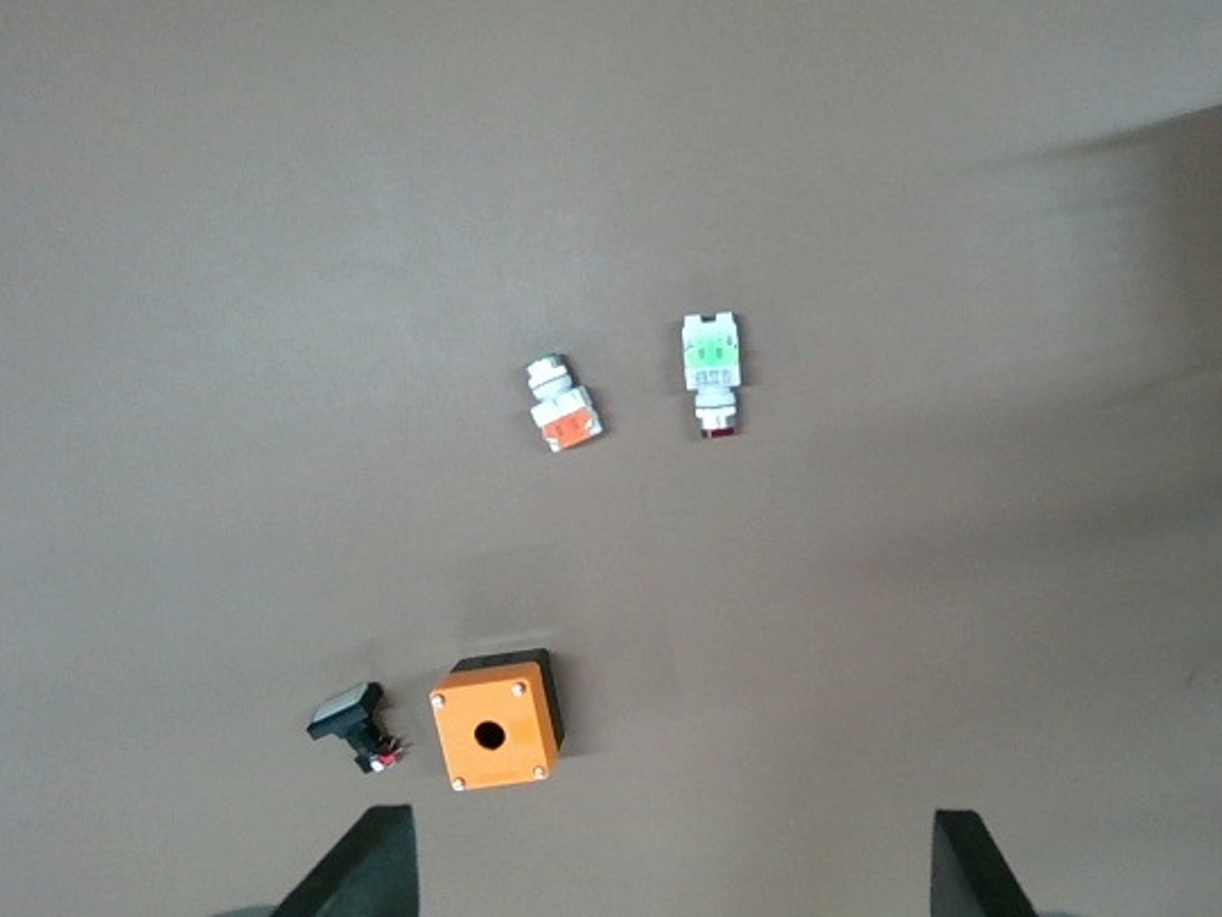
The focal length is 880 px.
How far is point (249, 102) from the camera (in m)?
0.583
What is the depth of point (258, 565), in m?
0.650
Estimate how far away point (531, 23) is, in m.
0.573
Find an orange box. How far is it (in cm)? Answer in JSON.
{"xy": [500, 717], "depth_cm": 61.3}
